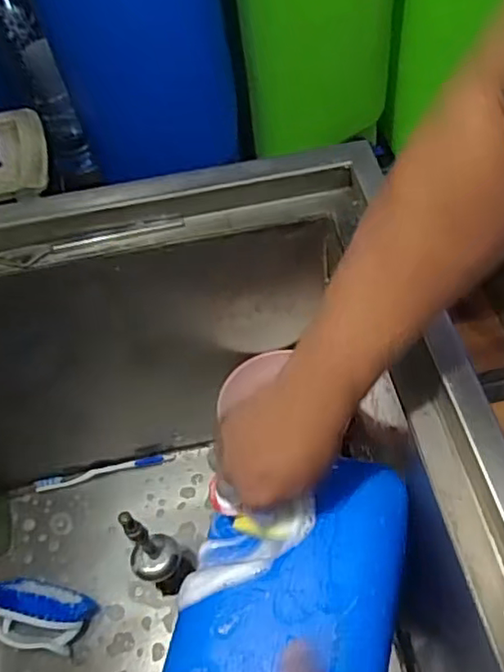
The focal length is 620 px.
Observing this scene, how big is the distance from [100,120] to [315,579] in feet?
2.028

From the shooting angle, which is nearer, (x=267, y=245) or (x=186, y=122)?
(x=267, y=245)

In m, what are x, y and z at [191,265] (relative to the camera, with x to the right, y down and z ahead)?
(-0.053, -0.063, 0.620)

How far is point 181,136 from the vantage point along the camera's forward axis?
33.74 inches

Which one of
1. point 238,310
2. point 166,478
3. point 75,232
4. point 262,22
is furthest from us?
point 166,478

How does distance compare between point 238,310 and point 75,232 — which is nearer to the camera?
point 75,232

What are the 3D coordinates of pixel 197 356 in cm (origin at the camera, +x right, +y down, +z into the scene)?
(-6.1, 2.9, 77.0)

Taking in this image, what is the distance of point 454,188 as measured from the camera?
314mm

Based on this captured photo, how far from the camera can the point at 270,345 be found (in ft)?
2.488

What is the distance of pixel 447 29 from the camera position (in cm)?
82.5

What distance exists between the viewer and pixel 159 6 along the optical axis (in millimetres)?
711

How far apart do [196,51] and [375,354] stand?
0.539m

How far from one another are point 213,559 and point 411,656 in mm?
361

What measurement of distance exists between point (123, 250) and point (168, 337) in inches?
6.06

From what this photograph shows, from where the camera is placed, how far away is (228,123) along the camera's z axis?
85.3 centimetres

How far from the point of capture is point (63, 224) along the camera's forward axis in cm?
60.6

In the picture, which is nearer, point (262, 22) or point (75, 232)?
point (75, 232)

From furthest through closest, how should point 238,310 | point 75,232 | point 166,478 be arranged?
point 166,478 > point 238,310 > point 75,232

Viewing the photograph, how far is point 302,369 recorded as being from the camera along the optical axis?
1.280ft

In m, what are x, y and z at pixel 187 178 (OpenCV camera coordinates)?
(-0.051, -0.134, 0.584)

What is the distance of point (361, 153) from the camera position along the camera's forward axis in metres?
0.593

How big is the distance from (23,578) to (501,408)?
1111mm

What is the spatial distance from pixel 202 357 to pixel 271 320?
0.365 ft
